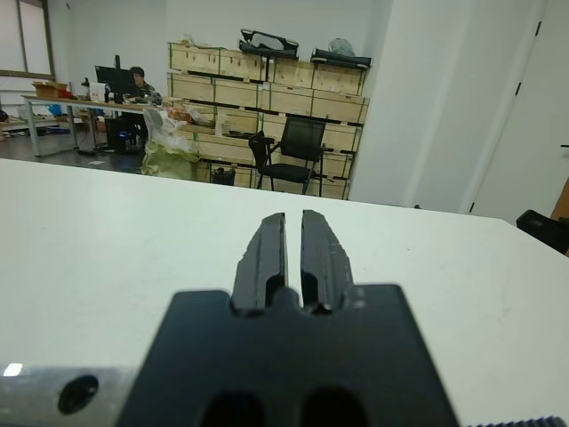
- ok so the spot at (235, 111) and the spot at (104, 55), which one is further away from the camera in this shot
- The spot at (104, 55)
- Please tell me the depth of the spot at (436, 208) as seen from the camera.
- ~2.46 m
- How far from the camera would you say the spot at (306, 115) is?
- ~2.37 m
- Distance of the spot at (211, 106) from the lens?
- ~2.56 m
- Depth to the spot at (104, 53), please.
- ~3.17 m
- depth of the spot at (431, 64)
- ~2.04 m
